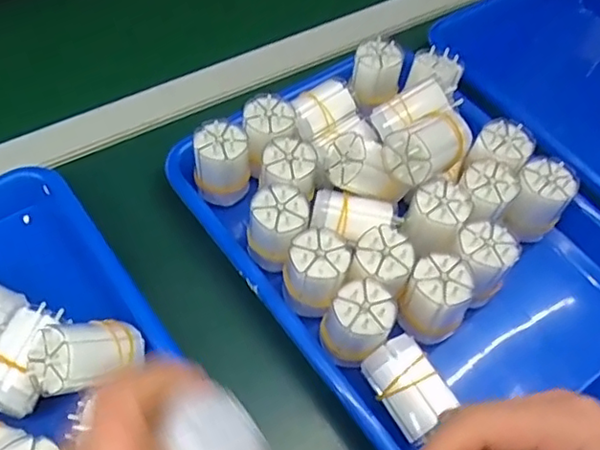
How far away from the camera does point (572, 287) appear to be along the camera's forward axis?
45.4 centimetres

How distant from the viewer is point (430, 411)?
353 mm

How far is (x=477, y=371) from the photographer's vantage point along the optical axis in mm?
405

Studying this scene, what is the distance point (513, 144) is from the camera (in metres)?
0.441

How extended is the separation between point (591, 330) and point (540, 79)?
0.386 meters

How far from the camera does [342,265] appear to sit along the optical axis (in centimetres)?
37.6

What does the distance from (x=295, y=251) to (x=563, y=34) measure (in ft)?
1.565

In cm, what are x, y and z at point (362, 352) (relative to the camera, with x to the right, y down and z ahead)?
(3.9, 8.0, 37.7)

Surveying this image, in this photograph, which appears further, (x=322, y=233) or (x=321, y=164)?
(x=321, y=164)

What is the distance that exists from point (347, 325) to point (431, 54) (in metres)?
0.241

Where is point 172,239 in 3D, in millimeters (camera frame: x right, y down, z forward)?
(-100, 12, 469)

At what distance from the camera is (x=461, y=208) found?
1.335ft

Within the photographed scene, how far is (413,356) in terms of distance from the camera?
368mm

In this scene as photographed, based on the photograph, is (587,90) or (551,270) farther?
(587,90)

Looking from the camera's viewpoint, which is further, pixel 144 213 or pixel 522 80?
pixel 522 80

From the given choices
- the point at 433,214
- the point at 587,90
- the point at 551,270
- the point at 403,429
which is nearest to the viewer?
the point at 403,429

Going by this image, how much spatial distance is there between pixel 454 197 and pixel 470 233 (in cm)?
2.9

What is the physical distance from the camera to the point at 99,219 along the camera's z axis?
466 mm

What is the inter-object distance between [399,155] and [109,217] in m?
0.228

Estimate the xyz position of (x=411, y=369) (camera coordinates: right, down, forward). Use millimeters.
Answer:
(67, 87, 365)

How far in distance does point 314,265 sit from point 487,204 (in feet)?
0.428

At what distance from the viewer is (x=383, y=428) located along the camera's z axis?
359mm

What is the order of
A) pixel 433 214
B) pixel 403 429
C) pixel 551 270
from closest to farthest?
pixel 403 429, pixel 433 214, pixel 551 270
